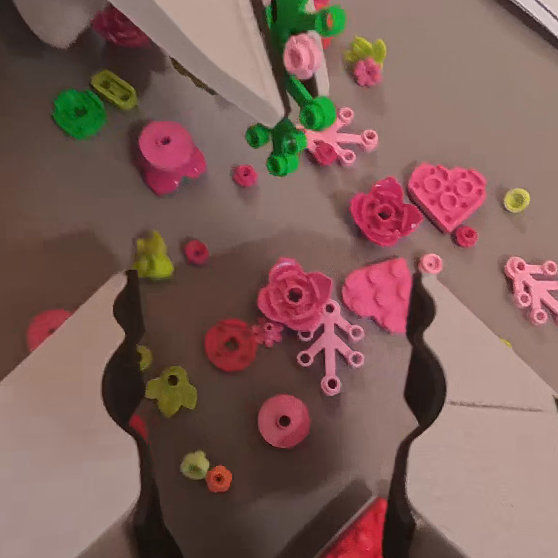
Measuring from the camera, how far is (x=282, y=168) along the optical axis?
4.77 inches

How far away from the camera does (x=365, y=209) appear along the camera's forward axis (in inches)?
7.00

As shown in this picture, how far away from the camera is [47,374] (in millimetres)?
95

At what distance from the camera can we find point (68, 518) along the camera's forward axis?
6.8 cm

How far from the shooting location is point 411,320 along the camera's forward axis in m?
0.124

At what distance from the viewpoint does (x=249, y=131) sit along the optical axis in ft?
0.401

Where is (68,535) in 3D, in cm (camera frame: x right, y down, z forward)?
(-2.7, 3.3, 6.6)

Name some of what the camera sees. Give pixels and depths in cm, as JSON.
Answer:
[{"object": "pink heart plate", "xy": [447, 193], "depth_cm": 18.5}, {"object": "thin green branching stem", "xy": [298, 10], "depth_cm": 10.4}]

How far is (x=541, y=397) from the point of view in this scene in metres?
0.089

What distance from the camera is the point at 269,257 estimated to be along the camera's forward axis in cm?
17.6

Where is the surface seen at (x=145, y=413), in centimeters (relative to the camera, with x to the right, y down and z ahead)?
(-4.0, 4.1, 15.6)
